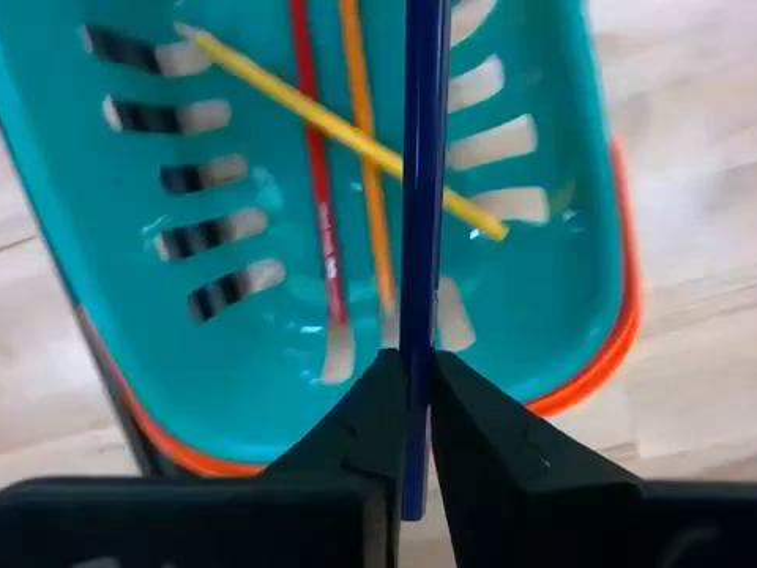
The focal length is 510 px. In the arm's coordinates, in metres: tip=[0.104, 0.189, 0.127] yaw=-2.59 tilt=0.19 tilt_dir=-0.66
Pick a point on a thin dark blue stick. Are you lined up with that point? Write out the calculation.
Thin dark blue stick: pixel (429, 128)
Spot straight below the gripper: (420, 279)
Error right in the image ≈ 0.000 m
Error up in the image ≈ 0.050 m
Image right, in the arm's axes = (cos(yaw), sin(yaw)) = (cos(-2.59), sin(-2.59)) = (-0.852, -0.524)
Image up, in the arm's axes = (-sin(yaw), cos(yaw)) = (0.524, -0.852)
Move = error right × image right + error up × image up = 0.000 × (-0.852, -0.524) + 0.050 × (0.524, -0.852) = (0.026, -0.043) m
New position = tip + move = (0.104, 0.189) + (0.026, -0.043) = (0.130, 0.146) m
Distance to move = √(0.026² + (-0.043)²) = 0.050 m
Lined up (within 0.02 m)? 0.050 ≥ 0.02, so no
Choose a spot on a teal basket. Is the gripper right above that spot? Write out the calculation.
Teal basket: pixel (223, 373)
Spot straight below the gripper: (420, 279)
Error right in the image ≈ -0.075 m
Error up in the image ≈ -0.027 m
Image right, in the arm's axes = (cos(yaw), sin(yaw)) = (cos(-2.59), sin(-2.59)) = (-0.852, -0.524)
Image up, in the arm's axes = (-sin(yaw), cos(yaw)) = (0.524, -0.852)
Move = error right × image right + error up × image up = -0.075 × (-0.852, -0.524) + (-0.027) × (0.524, -0.852) = (0.050, 0.062) m
New position = tip + move = (0.104, 0.189) + (0.050, 0.062) = (0.154, 0.251) m
Distance to move = √(0.050² + 0.062²) = 0.080 m
Lined up (within 0.02 m)? 0.080 ≥ 0.02, so no
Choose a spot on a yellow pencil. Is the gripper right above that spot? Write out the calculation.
Yellow pencil: pixel (338, 128)
Spot straight below the gripper: (420, 279)
Error right in the image ≈ -0.036 m
Error up in the image ≈ 0.069 m
Image right, in the arm's axes = (cos(yaw), sin(yaw)) = (cos(-2.59), sin(-2.59)) = (-0.852, -0.524)
Image up, in the arm's axes = (-sin(yaw), cos(yaw)) = (0.524, -0.852)
Move = error right × image right + error up × image up = -0.036 × (-0.852, -0.524) + 0.069 × (0.524, -0.852) = (0.067, -0.040) m
New position = tip + move = (0.104, 0.189) + (0.067, -0.040) = (0.171, 0.149) m
Distance to move = √(0.067² + (-0.040)²) = 0.078 m
Lined up (within 0.02 m)? 0.078 ≥ 0.02, so no
